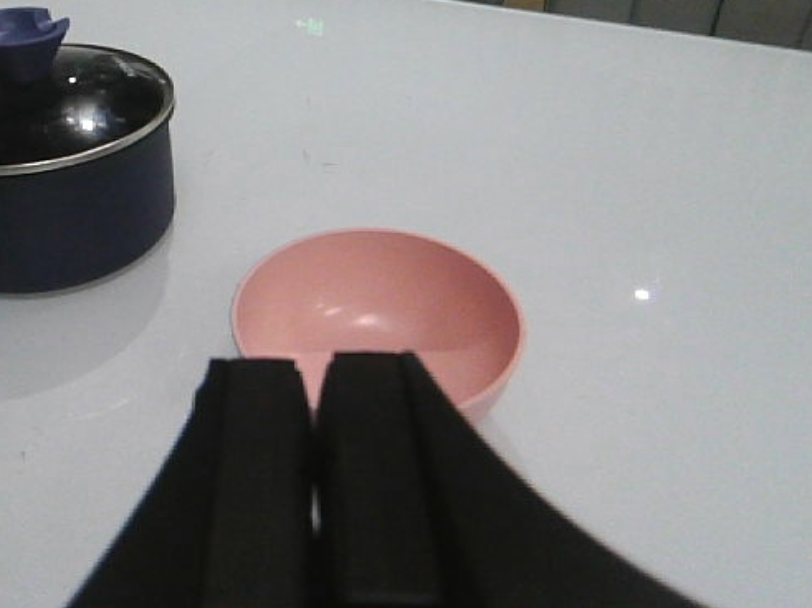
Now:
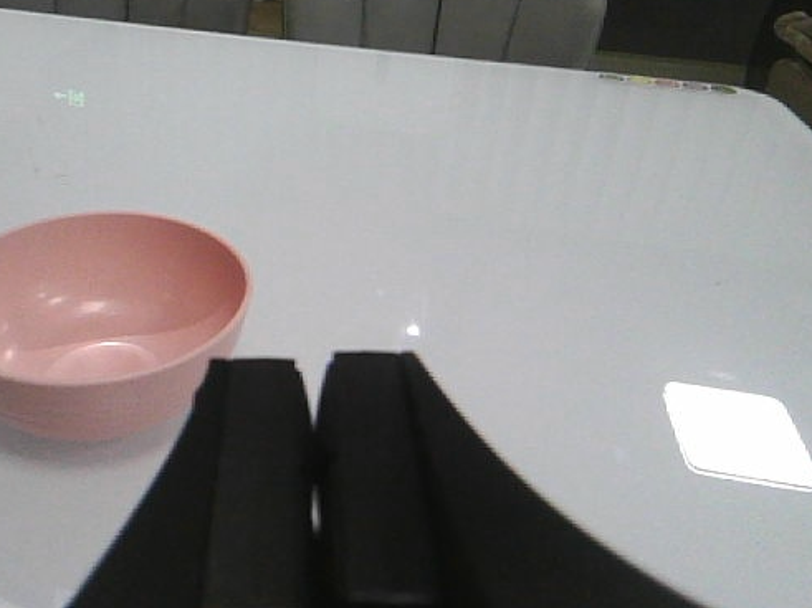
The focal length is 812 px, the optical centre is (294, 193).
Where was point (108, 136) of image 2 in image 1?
[370, 122]
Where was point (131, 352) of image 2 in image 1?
hidden
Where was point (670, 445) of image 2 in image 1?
out of view
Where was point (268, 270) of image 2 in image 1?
[529, 290]
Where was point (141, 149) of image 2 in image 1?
[402, 139]
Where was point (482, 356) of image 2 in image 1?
[764, 423]
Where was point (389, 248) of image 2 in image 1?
[662, 280]
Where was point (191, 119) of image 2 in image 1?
[451, 108]
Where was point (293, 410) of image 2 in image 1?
on the gripper
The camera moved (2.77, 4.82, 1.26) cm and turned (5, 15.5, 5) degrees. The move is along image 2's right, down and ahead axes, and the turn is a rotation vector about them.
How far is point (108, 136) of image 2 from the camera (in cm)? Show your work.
In image 1: (370, 122)
Lens distortion: small
Corrected for the turn = (370, 122) rotated by (-5, -15.5, -5) degrees = (145, 196)
Disparity in y = 196 - 136 = 60 px
Pixels from centre = 196 - 193 = 3 px
Depth = (focal length * move down - pixels from centre * move ahead) / disparity = (812 * 4.82 - 3 * 1.26) / 60 = (3913.84 - 3.78) / 60 = 3910.06 / 60 = 65.2 cm
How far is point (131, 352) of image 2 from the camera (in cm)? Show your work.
In image 1: hidden, so can't triangulate
Depth ~ 39.5 cm
